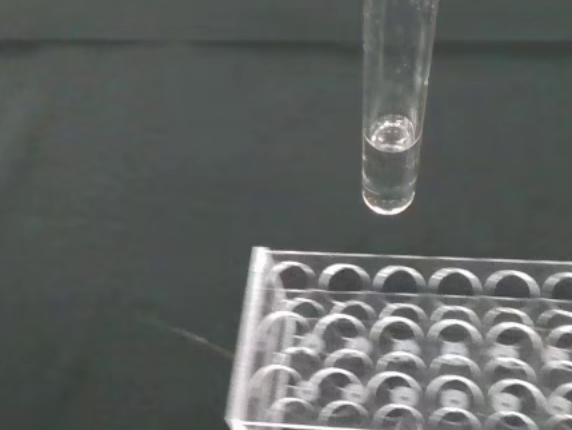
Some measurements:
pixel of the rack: (x=510, y=381)
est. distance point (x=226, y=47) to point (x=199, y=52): 1.8 cm.
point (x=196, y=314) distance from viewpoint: 44.0 cm.
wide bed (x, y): Not in this picture.
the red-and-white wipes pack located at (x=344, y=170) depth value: Not found.
